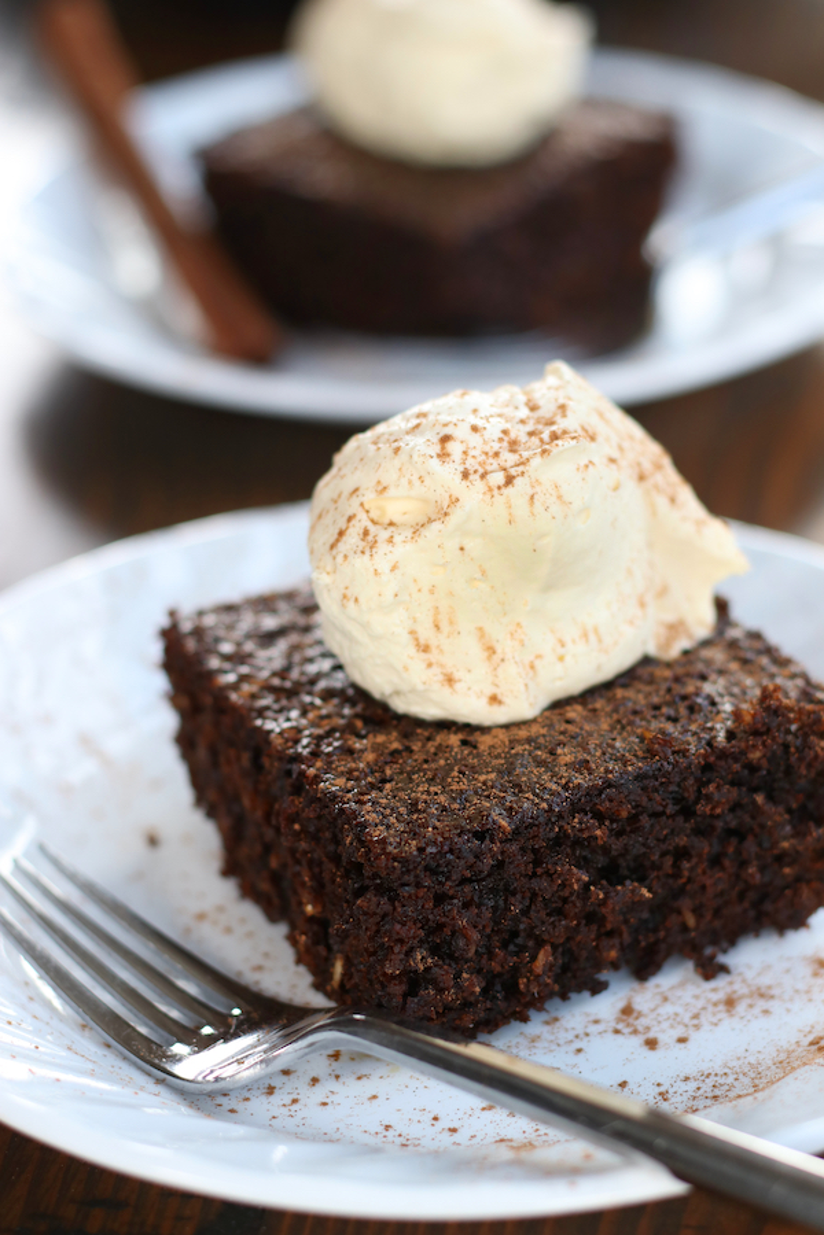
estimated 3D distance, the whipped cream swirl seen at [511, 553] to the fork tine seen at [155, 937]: 0.065 m
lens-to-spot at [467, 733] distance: 0.245 m
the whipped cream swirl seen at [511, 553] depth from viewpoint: 0.244 m
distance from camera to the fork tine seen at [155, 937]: 0.248 m
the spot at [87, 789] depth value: 0.273 m
